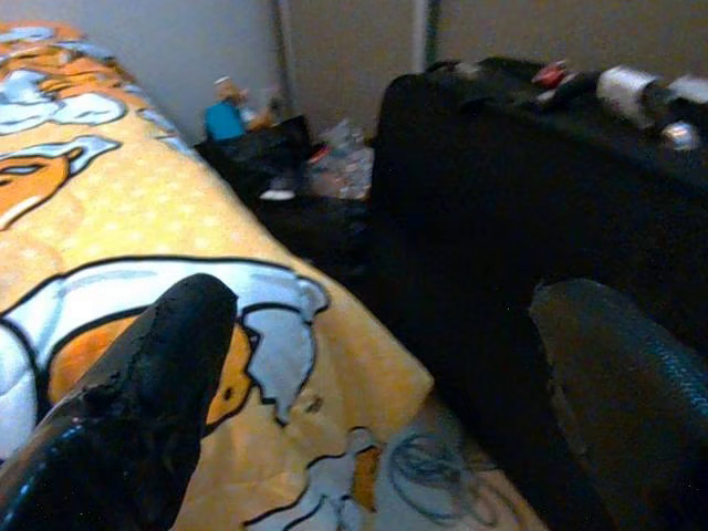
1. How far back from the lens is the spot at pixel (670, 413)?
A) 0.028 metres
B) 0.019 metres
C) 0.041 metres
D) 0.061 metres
D)
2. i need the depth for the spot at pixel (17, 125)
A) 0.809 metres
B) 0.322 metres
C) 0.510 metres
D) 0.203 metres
C)
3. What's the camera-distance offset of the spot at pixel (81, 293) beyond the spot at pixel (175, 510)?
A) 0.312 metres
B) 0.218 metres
B)
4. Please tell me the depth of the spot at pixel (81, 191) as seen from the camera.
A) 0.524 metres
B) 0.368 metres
B)
